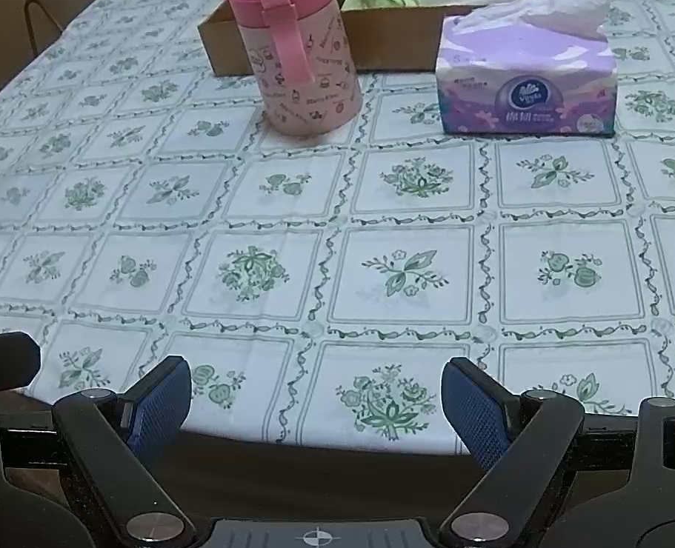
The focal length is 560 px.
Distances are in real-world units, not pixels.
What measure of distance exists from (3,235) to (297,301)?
0.321 m

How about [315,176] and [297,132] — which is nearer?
[315,176]

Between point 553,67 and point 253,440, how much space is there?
0.312 metres

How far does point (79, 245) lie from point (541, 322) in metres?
0.358

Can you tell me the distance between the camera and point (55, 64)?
72.2cm

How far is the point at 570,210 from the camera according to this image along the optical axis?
336mm

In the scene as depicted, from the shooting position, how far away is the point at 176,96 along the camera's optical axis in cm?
55.9

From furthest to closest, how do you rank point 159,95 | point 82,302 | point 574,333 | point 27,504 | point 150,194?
point 159,95
point 150,194
point 82,302
point 574,333
point 27,504

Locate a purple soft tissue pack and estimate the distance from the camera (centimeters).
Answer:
(530,75), 35.7 centimeters

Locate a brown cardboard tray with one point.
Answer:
[226,41]

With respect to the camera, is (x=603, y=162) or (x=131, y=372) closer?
(x=131, y=372)

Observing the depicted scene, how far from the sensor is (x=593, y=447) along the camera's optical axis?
91mm

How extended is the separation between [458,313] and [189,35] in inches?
22.31

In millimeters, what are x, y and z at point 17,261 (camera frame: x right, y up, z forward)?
(-283, 7, 433)

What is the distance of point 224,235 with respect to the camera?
0.395 m

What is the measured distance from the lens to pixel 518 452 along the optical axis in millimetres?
83

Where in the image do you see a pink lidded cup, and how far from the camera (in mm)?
[300,52], 391 mm

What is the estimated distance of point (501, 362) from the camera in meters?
0.283

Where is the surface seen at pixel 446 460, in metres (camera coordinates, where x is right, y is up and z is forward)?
(0.053, -0.092, 0.258)

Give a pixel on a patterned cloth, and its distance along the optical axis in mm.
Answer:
[393,241], 356 mm

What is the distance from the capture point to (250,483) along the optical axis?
0.301 m
